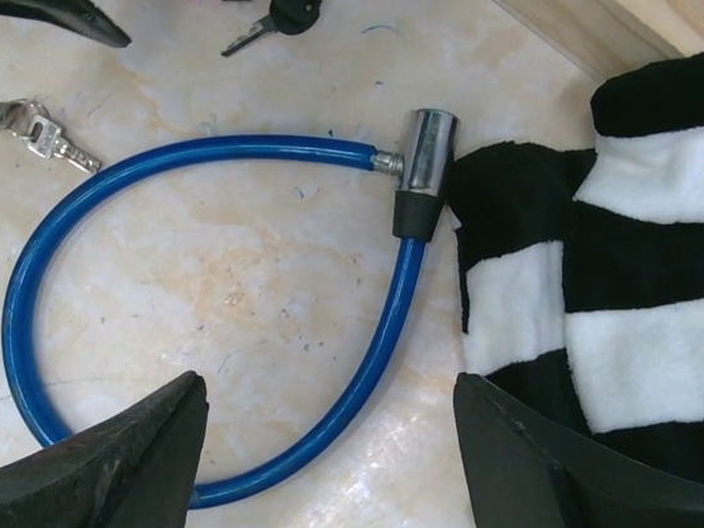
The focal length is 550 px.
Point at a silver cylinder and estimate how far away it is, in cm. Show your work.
Position in the image: (432, 129)
Edge pixels: (421, 193), (435, 110)
Size in the image = sqrt((435 - 421)**2 + (193 - 110)**2) = 84 px
Actual size ~ 3.9 cm
Depth = focal length * actual size / size in the image = 550 * 3.9 / 84 = 25.5 cm
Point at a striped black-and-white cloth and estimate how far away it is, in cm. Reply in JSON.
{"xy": [674, 250], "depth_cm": 25.1}
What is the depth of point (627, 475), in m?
0.08
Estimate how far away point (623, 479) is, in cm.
7.6
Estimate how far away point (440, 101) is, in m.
0.28
